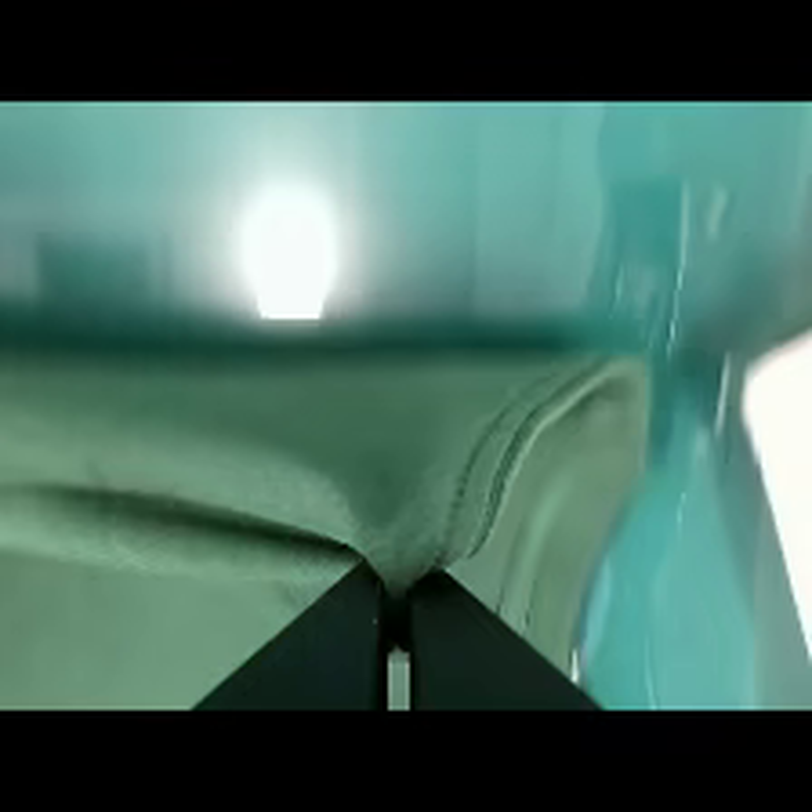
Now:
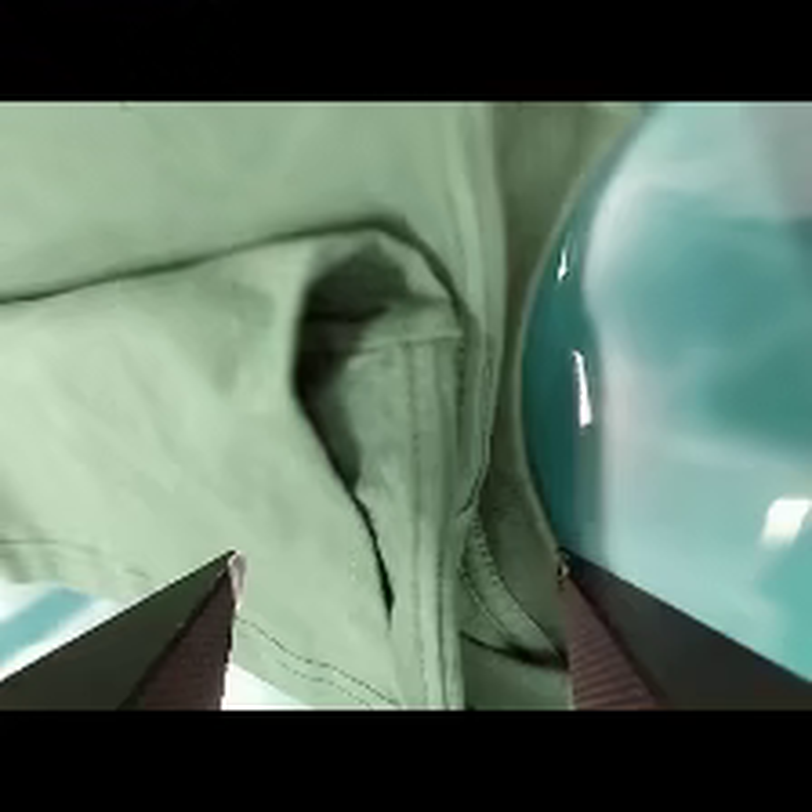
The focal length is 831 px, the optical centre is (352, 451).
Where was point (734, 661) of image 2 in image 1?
on the gripper
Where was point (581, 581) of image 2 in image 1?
on the gripper
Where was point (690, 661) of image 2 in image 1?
on the gripper
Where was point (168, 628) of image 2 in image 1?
on the gripper
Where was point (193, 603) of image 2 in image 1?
on the gripper
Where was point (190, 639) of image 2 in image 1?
on the gripper
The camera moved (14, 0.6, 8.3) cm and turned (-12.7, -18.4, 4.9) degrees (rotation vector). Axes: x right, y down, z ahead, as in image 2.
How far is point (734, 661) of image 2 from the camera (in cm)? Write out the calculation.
Match in image 1: it moves with the camera, so can't triangulate
Depth by eye ≈ 11.7 cm
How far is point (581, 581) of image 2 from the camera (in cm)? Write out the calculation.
Match in image 1: it moves with the camera, so can't triangulate
Depth by eye ≈ 16.0 cm
